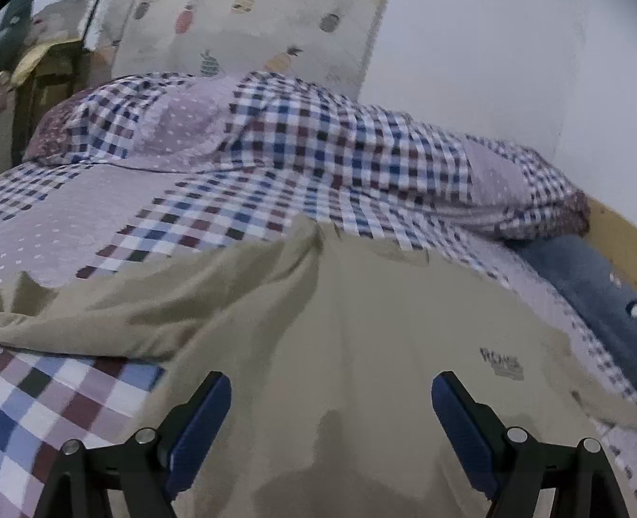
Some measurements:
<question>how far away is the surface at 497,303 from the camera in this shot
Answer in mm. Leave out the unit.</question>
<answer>408</answer>
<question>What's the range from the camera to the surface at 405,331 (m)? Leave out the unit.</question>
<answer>0.289</answer>
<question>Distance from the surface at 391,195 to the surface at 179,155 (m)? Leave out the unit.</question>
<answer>0.521</answer>
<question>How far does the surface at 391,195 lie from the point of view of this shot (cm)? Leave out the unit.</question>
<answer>71.8</answer>
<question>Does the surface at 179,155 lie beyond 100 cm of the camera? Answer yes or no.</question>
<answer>No.</answer>
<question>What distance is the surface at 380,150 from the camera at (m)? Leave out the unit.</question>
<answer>0.674</answer>
